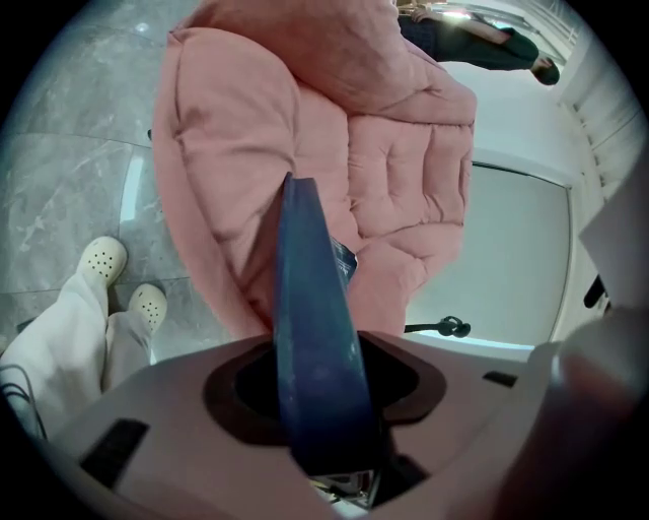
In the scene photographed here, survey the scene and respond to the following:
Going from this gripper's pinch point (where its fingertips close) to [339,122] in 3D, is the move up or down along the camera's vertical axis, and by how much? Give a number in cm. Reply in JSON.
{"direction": "up", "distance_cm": 33.8}

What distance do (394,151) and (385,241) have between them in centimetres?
27.3

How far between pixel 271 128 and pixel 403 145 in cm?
40.9

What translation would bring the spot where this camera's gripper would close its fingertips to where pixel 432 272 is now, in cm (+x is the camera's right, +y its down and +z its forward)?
(34.9, -0.4, 34.5)

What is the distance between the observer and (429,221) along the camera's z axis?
19.56 inches

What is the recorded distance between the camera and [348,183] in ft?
1.33

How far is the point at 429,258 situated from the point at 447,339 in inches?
53.38

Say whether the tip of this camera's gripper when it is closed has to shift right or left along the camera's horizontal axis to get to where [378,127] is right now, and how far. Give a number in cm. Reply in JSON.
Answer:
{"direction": "right", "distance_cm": 13.2}

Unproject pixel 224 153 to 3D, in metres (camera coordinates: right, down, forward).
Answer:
(-0.102, -0.105, 0.120)

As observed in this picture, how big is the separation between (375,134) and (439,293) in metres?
1.45

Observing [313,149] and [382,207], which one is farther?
[382,207]

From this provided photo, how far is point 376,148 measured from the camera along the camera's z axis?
36.3 cm

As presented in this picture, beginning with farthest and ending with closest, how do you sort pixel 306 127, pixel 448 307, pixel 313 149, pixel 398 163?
pixel 448 307 > pixel 398 163 > pixel 313 149 > pixel 306 127

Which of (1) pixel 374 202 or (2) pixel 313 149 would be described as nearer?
(2) pixel 313 149

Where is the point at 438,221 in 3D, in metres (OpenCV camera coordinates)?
(0.428, -0.138, 0.501)

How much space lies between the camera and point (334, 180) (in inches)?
13.63

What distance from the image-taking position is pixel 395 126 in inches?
12.92

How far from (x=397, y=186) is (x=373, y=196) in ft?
0.30

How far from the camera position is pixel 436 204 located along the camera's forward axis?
18.21 inches

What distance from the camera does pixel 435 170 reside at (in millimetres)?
404

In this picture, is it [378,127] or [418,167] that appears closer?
[378,127]

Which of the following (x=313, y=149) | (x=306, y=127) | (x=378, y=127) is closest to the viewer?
(x=306, y=127)

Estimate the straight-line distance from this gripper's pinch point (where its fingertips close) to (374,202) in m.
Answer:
0.42

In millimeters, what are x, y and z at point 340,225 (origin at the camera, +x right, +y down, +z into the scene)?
(36, -83, 387)

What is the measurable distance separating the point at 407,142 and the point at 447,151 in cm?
15.4

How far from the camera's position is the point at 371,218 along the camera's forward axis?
1.490 ft

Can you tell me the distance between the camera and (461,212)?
1.534 ft
